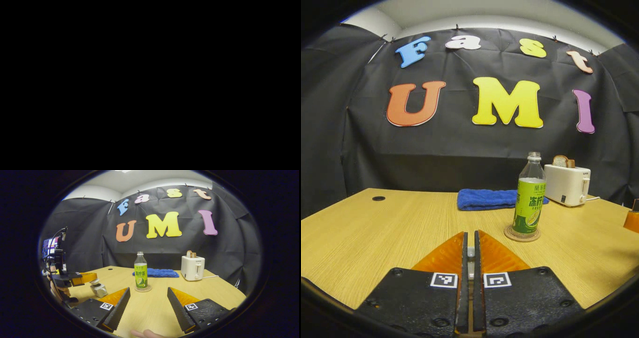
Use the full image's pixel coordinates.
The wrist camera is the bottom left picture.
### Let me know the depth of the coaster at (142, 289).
Approx. 0.353 m

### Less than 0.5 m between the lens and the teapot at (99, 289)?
Yes

